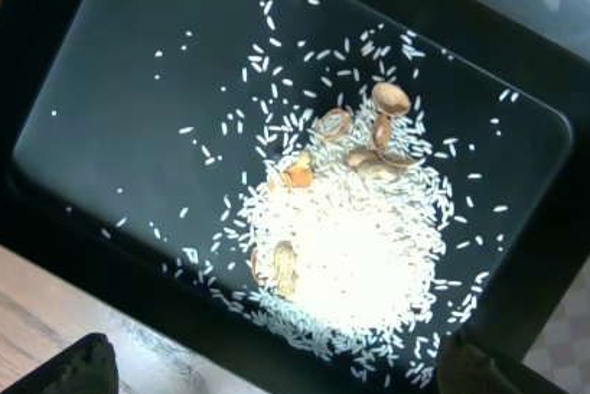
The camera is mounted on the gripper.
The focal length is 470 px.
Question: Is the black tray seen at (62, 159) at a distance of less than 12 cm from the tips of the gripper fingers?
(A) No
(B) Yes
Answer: A

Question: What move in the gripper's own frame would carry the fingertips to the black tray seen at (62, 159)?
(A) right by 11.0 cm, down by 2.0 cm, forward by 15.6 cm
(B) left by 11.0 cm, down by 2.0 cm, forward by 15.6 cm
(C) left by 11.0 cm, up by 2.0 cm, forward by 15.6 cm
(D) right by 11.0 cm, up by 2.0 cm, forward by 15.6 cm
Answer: B

